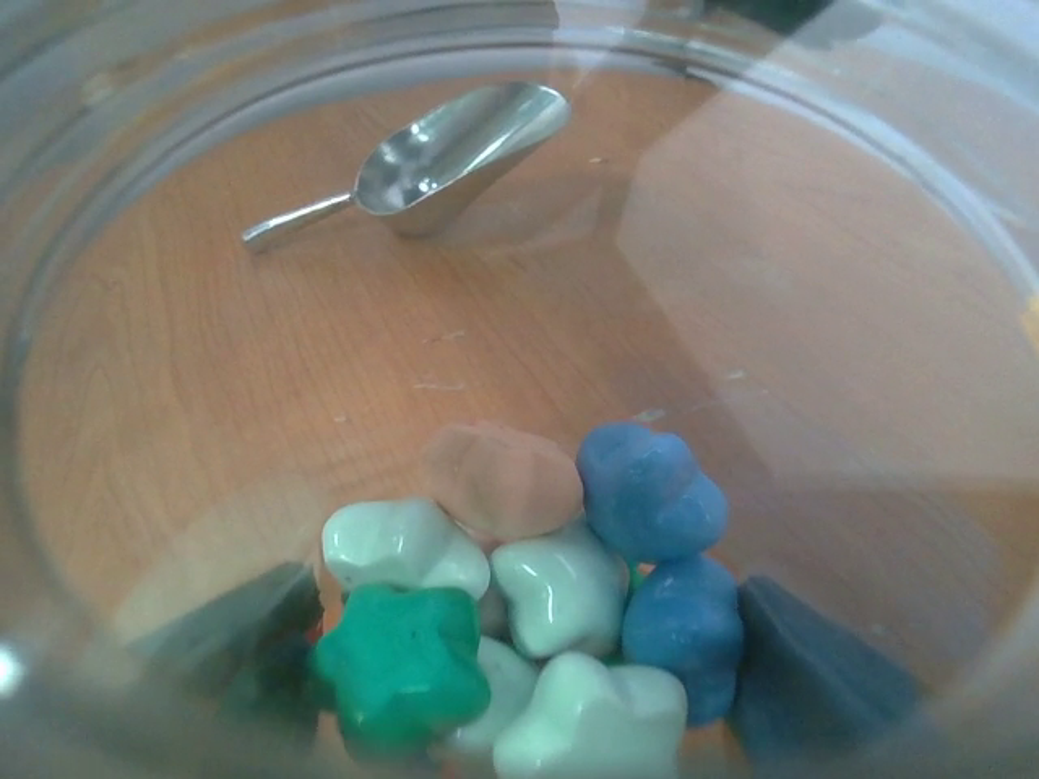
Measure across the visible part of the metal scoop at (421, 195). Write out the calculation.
Real size ~ 5.7 cm
Edges: (385, 139), (442, 226)
Size in the image = sqrt((442 - 385)**2 + (226 - 139)**2) = 104 px
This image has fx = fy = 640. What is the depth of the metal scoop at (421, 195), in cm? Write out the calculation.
Depth = focal length * real size / size in the image = 640 * 5.7 / 104 = 35.1 cm
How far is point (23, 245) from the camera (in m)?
0.36
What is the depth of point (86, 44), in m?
0.46
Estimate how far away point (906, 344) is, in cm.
25.7
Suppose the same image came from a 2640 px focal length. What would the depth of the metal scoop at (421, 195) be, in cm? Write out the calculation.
Depth = focal length * real size / size in the image = 2640 * 5.7 / 104 = 144.7 cm
